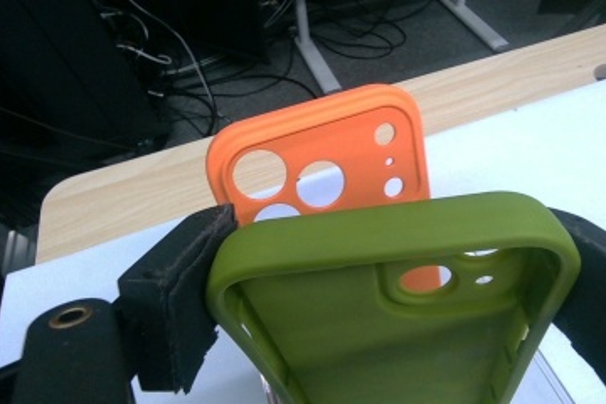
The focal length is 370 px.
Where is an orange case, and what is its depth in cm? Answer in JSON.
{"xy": [329, 152], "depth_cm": 11.7}
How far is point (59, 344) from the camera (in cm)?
5.4
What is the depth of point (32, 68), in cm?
90.2
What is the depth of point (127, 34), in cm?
123.0
